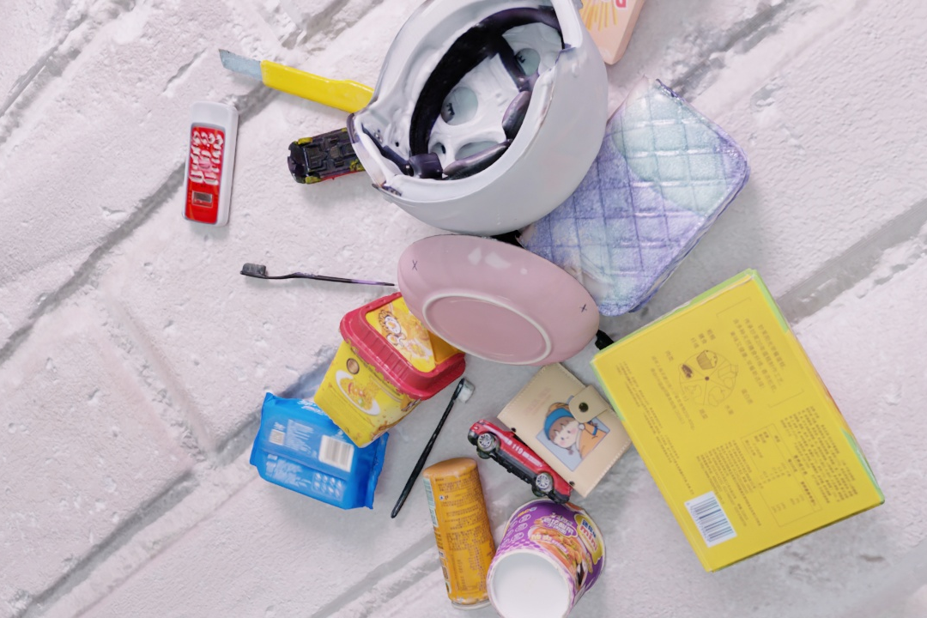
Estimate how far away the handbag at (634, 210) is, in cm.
71.3
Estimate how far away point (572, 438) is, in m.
0.755
